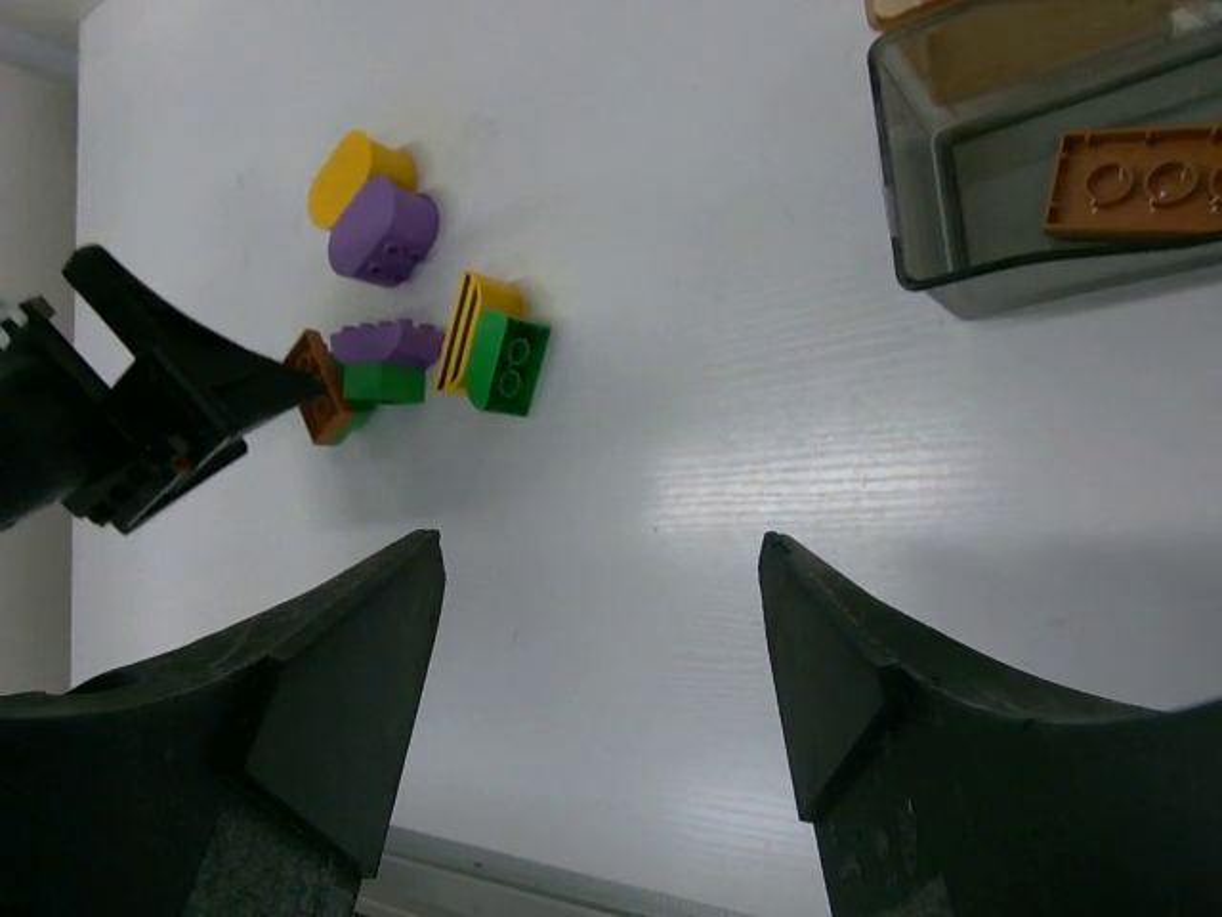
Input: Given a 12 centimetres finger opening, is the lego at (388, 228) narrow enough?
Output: yes
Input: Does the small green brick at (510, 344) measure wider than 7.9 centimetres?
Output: no
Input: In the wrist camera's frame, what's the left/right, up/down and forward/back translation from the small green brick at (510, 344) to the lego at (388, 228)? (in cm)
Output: 7.3 left, 6.9 up and 4.5 forward
